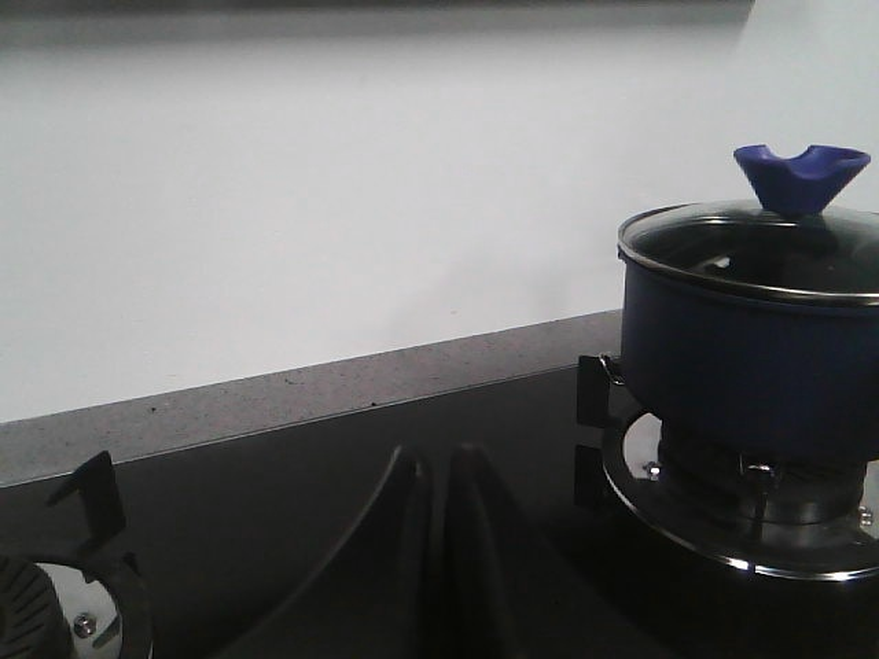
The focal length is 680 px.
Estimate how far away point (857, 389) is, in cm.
29.5
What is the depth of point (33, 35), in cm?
42.3
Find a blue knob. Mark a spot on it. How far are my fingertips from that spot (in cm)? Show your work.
Where the fingertips would meet: at (437, 494), depth ≈ 11.6 cm
Blue knob: at (791, 186), depth ≈ 32.8 cm
Ahead = object depth - fingertip depth = 32.8 - 11.6 = 21.2 cm
Right of the fingertips ≈ 16.9 cm
Down from the fingertips ≈ -8.9 cm
Total distance = √(ahead² + right² + down²) = √(21.2² + 16.9² + (-8.9)²) = 28.5 cm
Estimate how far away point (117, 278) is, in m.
0.492
